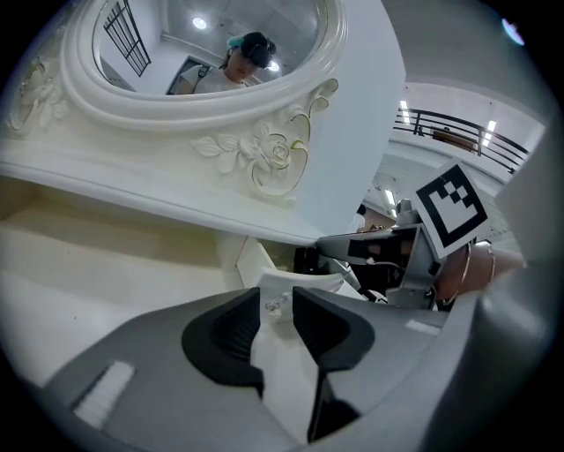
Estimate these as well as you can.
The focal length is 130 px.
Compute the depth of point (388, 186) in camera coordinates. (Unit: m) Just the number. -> 3.116
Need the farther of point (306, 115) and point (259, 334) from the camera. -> point (306, 115)
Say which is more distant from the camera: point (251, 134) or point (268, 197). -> point (268, 197)
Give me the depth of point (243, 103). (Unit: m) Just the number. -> 0.154
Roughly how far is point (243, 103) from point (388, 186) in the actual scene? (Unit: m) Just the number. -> 4.406
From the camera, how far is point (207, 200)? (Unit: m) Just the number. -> 0.136
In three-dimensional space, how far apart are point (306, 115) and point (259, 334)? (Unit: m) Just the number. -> 0.352
